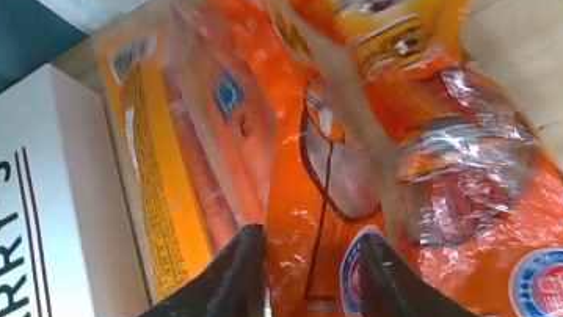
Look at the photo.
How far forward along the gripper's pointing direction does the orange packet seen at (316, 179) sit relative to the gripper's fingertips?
About 1.1 centimetres.
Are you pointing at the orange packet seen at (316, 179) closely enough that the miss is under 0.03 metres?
Yes.
